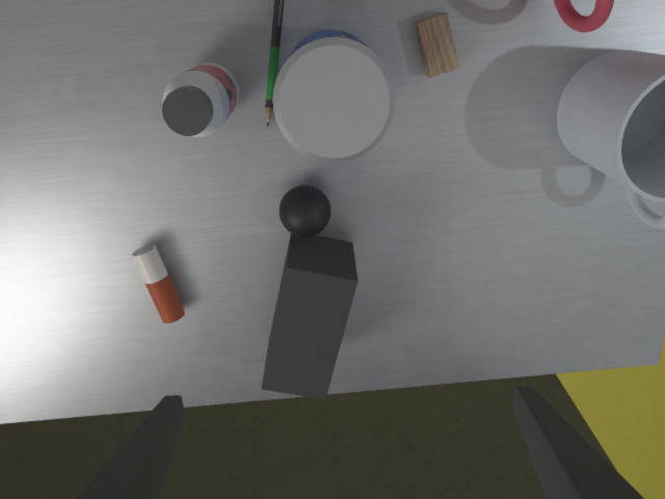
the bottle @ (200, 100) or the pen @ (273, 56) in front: bottle
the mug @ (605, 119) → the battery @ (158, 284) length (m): 0.370
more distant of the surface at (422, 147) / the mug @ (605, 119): surface at (422, 147)
